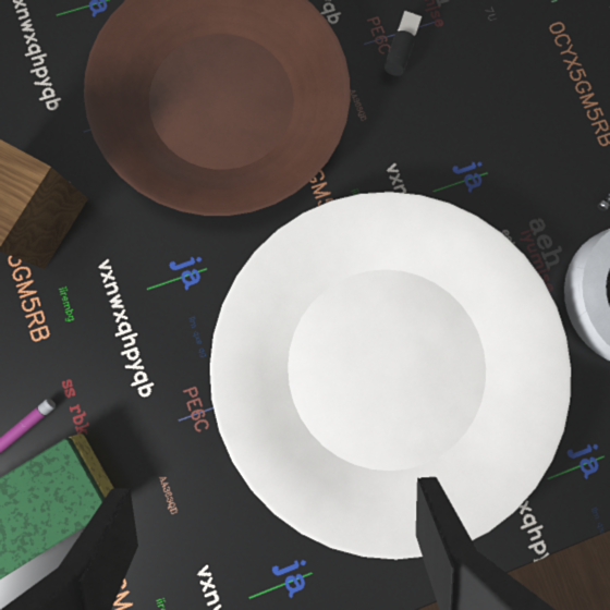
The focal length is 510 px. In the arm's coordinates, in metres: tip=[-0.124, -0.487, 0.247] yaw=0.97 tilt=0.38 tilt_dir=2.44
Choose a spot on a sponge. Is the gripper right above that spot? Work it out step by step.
Sponge: at (48, 500)
Spot straight below the gripper: (280, 425)
Error right in the picture: about -0.155 m
Error up in the picture: about -0.039 m
Picture right, in the arm's axes = (cos(yaw), sin(yaw)) = (cos(0.97), sin(0.97)) = (0.565, 0.825)
Picture up, in the arm's axes = (-sin(yaw), cos(yaw)) = (-0.825, 0.565)
Move = error right * picture right + error up * picture up = -0.155 * (0.565, 0.825) + (-0.039) * (-0.825, 0.565) = (-0.055, -0.150) m
New position = tip + move = (-0.124, -0.487) + (-0.055, -0.150) = (-0.179, -0.637) m
Length of the move = sqrt((-0.055)^2 + (-0.150)^2) = 0.160 m
Lined up (within 0.02 m)? 0.160 >= 0.02, so no
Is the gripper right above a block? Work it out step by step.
Block: at (34, 207)
Spot straight below the gripper: (280, 425)
Error right in the picture: about -0.155 m
Error up in the picture: about 0.152 m
Picture right, in the arm's axes = (cos(yaw), sin(yaw)) = (cos(0.97), sin(0.97)) = (0.565, 0.825)
Picture up, in the arm's axes = (-sin(yaw), cos(yaw)) = (-0.825, 0.565)
Move = error right * picture right + error up * picture up = -0.155 * (0.565, 0.825) + 0.152 * (-0.825, 0.565) = (-0.213, -0.042) m
New position = tip + move = (-0.124, -0.487) + (-0.213, -0.042) = (-0.337, -0.529) m
Length of the move = sqrt((-0.213)^2 + (-0.042)^2) = 0.217 m
Lined up (within 0.02 m)? 0.217 >= 0.02, so no
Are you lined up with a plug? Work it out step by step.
Plug: at (402, 45)
Spot straight below the gripper: (280, 425)
Error right in the picture: about 0.105 m
Error up in the picture: about 0.289 m
Picture right, in the arm's axes = (cos(yaw), sin(yaw)) = (cos(0.97), sin(0.97)) = (0.565, 0.825)
Picture up, in the arm's axes = (-sin(yaw), cos(yaw)) = (-0.825, 0.565)
Move = error right * picture right + error up * picture up = 0.105 * (0.565, 0.825) + 0.289 * (-0.825, 0.565) = (-0.179, 0.250) m
New position = tip + move = (-0.124, -0.487) + (-0.179, 0.250) = (-0.303, -0.237) m
Length of the move = sqrt((-0.179)^2 + 0.250^2) = 0.307 m
Lined up (within 0.02 m)? 0.307 >= 0.02, so no
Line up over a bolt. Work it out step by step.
Bolt: at (605, 204)
Spot straight below the gripper: (280, 425)
Error right in the picture: about 0.261 m
Error up in the picture: about 0.160 m
Picture right, in the arm's axes = (cos(yaw), sin(yaw)) = (cos(0.97), sin(0.97)) = (0.565, 0.825)
Picture up, in the arm's axes = (-sin(yaw), cos(yaw)) = (-0.825, 0.565)
Move = error right * picture right + error up * picture up = 0.261 * (0.565, 0.825) + 0.160 * (-0.825, 0.565) = (0.015, 0.306) m
New position = tip + move = (-0.124, -0.487) + (0.015, 0.306) = (-0.109, -0.181) m
Length of the move = sqrt(0.015^2 + 0.306^2) = 0.306 m
Lined up already (within 0.02 m)? 0.306 >= 0.02, so no
